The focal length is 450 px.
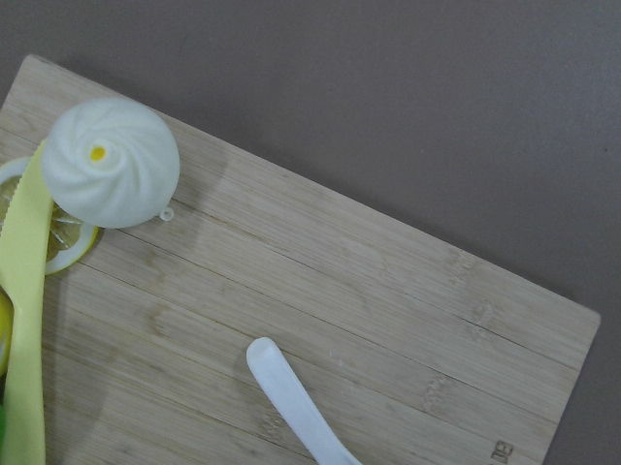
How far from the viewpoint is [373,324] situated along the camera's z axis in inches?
9.37

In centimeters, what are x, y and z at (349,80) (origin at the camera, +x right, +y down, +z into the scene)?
(2.2, -8.7, 25.3)

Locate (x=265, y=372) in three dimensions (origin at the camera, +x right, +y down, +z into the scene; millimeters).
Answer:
(-22, 67, 221)

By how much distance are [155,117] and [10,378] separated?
0.142 m

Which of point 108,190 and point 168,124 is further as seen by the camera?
point 168,124

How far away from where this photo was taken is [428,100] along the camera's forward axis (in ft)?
0.840

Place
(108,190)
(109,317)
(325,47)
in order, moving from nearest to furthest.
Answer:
(108,190) → (109,317) → (325,47)

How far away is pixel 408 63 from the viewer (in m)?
0.256

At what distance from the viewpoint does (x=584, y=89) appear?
26.3 centimetres

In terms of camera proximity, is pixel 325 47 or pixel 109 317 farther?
pixel 325 47

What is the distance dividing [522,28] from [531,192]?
0.315 feet

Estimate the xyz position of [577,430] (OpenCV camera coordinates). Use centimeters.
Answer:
(15.2, 11.1, 25.5)

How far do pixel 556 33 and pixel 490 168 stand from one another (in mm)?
90

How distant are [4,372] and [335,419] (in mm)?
165

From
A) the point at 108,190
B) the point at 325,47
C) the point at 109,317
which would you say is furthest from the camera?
the point at 325,47

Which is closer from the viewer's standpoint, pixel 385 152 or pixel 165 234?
pixel 165 234

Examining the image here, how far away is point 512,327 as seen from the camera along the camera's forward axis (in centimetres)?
24.4

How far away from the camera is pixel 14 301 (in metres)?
0.214

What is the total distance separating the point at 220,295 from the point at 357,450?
108 millimetres

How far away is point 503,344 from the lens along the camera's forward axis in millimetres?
243

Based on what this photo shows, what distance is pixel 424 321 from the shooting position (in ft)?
0.788

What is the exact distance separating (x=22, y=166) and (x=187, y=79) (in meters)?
0.093

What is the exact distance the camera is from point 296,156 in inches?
9.83
